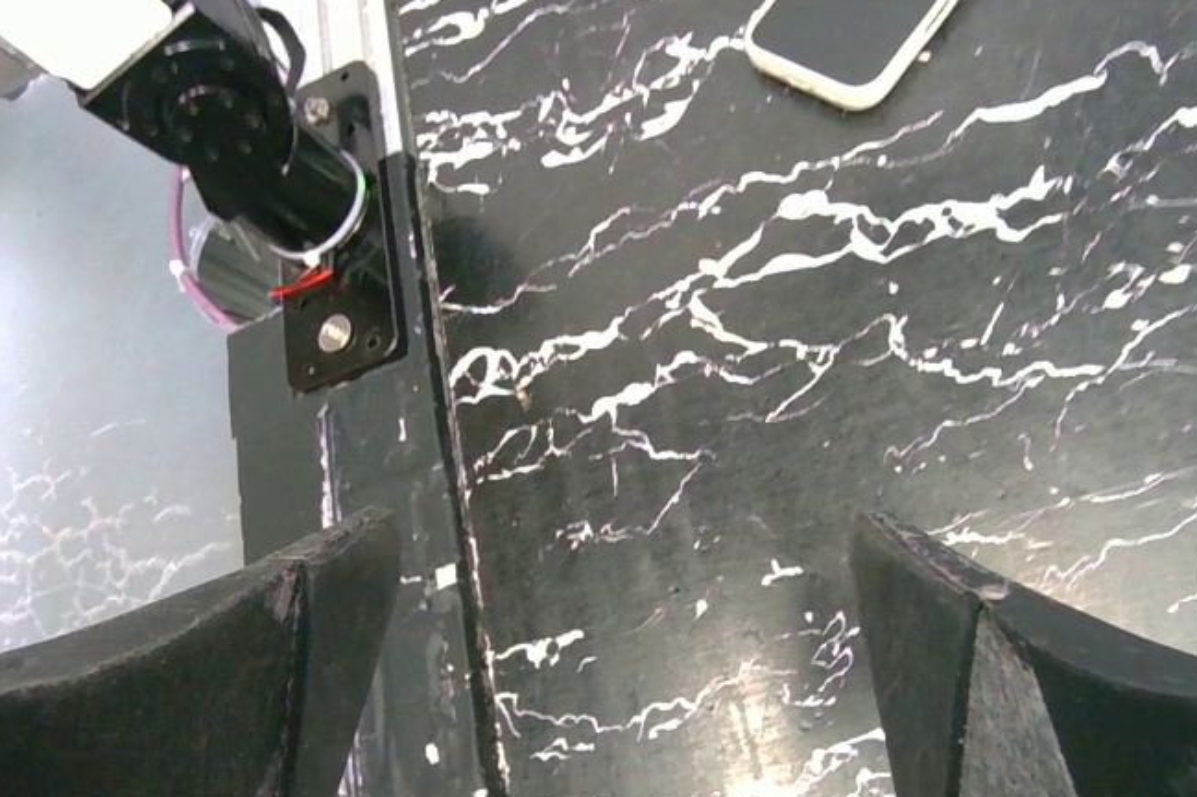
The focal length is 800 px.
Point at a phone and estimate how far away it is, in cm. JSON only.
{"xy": [838, 34], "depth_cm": 36.6}
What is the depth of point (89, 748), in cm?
6.6
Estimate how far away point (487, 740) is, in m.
0.337
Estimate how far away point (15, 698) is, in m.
0.061
